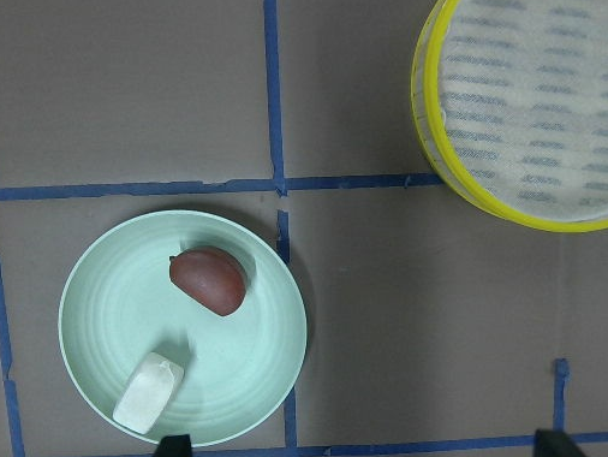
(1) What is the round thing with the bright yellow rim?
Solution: A round container, lined with patterned paper
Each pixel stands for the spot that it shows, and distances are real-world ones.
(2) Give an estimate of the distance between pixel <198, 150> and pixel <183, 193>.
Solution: 3.7 centimeters
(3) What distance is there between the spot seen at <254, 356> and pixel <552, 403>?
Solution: 27.0 centimeters
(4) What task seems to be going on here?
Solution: Possibly picking and placing objects
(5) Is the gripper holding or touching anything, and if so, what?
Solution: The gripper doesn't appear to be holding or touching anything.
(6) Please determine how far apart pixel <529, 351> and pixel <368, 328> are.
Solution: 14.4 centimeters
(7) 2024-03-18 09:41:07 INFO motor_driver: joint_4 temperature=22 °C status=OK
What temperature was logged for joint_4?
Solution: 22 °C
